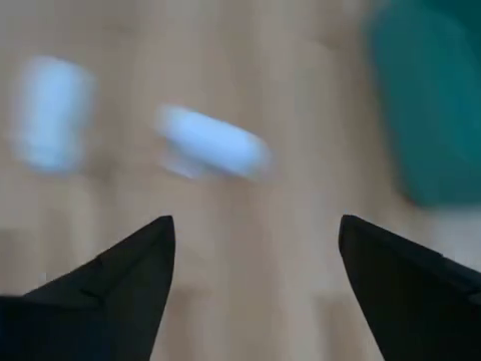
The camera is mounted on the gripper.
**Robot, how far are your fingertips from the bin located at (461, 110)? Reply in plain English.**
Estimated at 386mm.

